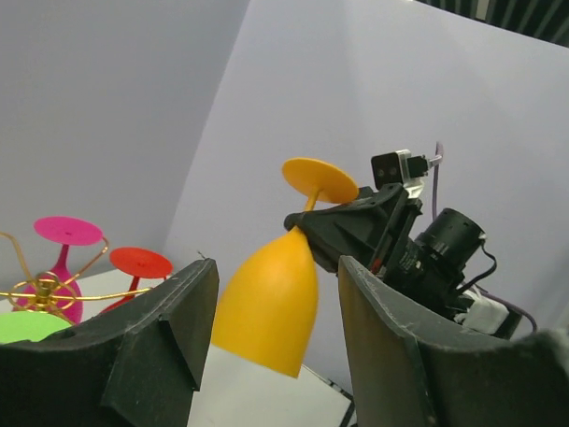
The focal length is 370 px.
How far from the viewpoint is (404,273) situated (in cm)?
36.0

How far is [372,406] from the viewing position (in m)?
0.08

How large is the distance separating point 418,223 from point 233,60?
674 mm

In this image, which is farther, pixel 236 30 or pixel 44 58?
pixel 236 30

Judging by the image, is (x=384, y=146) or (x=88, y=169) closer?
(x=88, y=169)

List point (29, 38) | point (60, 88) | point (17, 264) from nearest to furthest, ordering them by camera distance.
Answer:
point (29, 38), point (60, 88), point (17, 264)

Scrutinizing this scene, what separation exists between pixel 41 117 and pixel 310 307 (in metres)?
0.67

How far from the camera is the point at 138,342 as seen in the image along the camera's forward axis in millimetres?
71

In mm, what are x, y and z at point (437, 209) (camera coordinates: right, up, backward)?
(374, 9, -886)

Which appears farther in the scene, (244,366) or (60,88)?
(244,366)

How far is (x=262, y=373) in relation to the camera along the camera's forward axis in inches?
33.42

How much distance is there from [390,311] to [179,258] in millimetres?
1151

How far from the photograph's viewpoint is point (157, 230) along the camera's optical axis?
3.711 ft

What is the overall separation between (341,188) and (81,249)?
82.1 cm

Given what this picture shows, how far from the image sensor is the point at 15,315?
29.0cm

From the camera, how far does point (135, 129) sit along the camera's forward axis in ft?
2.88

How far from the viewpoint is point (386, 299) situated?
0.310 ft

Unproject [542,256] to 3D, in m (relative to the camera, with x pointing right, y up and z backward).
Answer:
(0.582, -0.097, -0.806)

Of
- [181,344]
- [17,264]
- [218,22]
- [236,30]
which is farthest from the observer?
[236,30]

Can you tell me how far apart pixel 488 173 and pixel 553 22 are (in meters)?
3.01

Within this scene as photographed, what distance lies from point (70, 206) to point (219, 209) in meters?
0.39

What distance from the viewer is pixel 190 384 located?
0.11 m

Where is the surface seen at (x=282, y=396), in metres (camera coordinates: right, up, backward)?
(-0.004, -0.410, -0.808)
